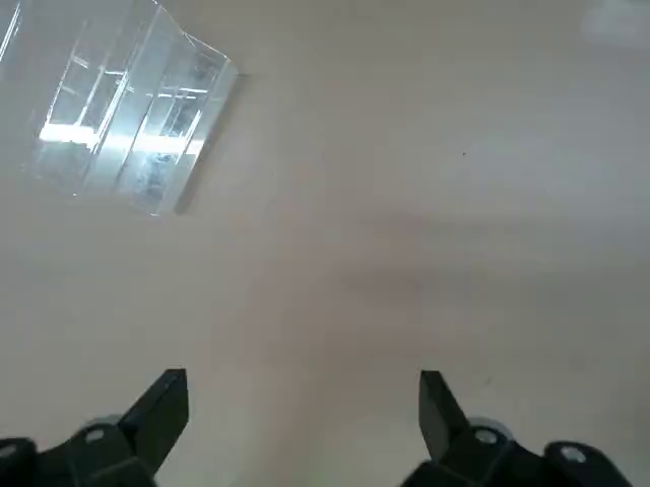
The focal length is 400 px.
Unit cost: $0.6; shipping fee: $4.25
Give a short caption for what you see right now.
Clear plastic object near an open gripper

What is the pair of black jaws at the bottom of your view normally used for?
Gripping and picking up objects

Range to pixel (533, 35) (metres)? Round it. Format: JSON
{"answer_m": 0.59}

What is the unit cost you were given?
The unit cost is $0.6.

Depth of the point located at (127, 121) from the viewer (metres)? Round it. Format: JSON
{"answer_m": 0.58}

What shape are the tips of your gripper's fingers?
Angular and blocky

